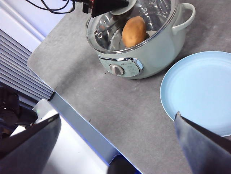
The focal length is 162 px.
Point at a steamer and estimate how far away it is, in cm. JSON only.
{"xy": [144, 54], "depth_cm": 36.1}
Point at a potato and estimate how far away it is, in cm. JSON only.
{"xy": [134, 30], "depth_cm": 41.7}
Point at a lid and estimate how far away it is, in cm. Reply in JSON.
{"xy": [108, 32], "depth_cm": 49.2}
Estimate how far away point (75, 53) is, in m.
0.658
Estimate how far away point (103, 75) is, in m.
0.533
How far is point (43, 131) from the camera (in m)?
0.102
